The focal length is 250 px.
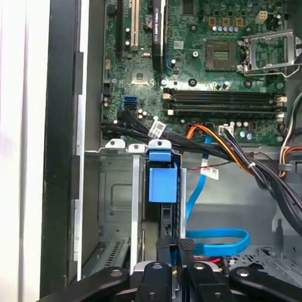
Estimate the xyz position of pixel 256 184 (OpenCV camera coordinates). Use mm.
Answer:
(149, 47, 345)

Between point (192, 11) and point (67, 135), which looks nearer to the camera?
point (67, 135)

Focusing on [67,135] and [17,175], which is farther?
[17,175]

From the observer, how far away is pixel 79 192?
0.182 m

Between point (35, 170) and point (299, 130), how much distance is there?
1.222ft

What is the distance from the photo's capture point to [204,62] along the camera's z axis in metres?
0.336

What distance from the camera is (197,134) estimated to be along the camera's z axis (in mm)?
321

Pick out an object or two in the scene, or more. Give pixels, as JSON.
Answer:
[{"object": "blue flat cable", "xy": [222, 250]}]

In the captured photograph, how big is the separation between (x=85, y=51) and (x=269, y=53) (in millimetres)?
263

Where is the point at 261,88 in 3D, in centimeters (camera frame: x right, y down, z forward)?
(14.9, -8.5, 33.3)

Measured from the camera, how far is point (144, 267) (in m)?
0.116

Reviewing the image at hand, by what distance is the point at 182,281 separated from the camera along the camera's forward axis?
11.9 centimetres

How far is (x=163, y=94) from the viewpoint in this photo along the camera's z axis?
334 mm

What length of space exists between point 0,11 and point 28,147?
0.672ft

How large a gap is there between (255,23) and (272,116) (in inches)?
5.14

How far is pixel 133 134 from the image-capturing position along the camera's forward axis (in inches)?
11.01

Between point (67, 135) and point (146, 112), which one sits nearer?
point (67, 135)

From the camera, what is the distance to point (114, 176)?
13.65 inches
